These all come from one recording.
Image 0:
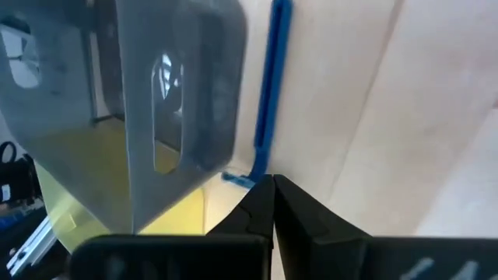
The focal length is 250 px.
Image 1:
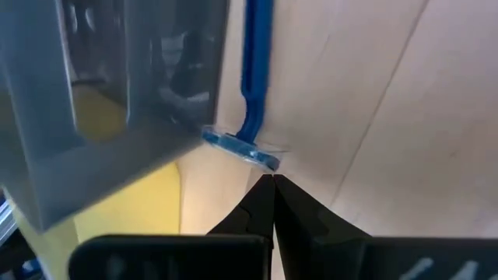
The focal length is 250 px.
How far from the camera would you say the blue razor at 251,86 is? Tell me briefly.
About 5 inches.

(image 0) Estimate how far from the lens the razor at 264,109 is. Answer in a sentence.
It's roughly 6 inches from the lens.

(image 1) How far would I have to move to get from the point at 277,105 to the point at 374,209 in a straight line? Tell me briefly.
About 2 inches apart.

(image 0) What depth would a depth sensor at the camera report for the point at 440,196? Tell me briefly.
Roughly 5 inches from the viewpoint.

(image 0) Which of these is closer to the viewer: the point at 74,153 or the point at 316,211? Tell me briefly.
Going with the point at 316,211.

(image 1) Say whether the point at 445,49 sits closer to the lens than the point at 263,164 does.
Yes.

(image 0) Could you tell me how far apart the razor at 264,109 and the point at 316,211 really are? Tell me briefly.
Around 4 inches.

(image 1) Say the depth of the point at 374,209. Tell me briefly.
Roughly 4 inches.

